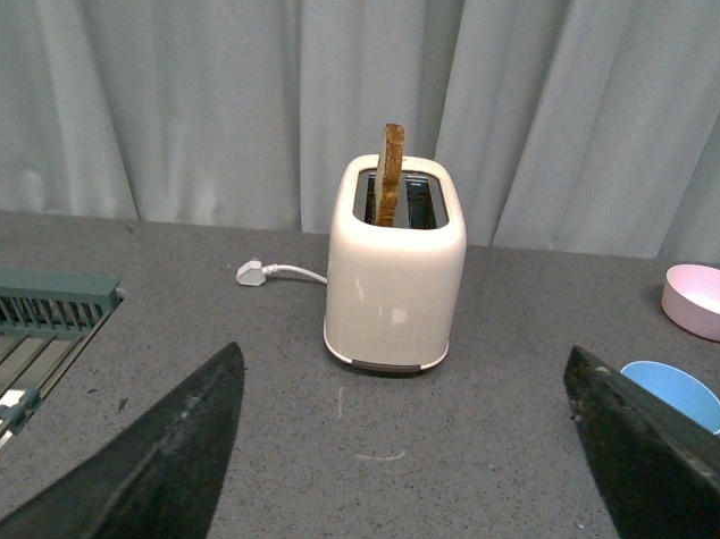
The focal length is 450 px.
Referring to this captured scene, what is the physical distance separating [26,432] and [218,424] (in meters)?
0.427

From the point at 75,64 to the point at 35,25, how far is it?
0.215ft

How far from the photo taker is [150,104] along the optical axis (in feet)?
2.121

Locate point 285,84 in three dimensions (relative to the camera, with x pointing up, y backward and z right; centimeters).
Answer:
(25.5, -62.7, -10.3)

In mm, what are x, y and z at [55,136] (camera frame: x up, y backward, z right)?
(200, -678, -460)

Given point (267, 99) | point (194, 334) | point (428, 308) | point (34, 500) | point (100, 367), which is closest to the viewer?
point (34, 500)

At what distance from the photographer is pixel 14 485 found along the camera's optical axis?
35.5cm

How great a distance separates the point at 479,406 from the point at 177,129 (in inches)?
22.01

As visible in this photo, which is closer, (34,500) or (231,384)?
(34,500)

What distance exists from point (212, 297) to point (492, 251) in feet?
1.385

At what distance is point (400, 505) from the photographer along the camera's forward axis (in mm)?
358

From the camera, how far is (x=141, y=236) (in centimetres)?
69.4

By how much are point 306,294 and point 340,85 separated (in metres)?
0.282

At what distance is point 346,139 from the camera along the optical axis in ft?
2.117

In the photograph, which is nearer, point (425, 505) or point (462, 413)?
point (425, 505)

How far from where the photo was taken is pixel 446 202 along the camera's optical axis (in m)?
0.453

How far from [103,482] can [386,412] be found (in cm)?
39.4

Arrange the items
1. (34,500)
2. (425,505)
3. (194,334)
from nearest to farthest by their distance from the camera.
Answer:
1. (34,500)
2. (425,505)
3. (194,334)

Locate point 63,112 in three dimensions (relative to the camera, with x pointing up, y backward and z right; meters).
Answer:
(0.223, -0.642, -0.423)

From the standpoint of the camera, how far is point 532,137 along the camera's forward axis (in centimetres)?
60.7

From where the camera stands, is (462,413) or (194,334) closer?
(462,413)

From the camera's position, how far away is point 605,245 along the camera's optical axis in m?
0.709

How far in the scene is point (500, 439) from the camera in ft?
1.364
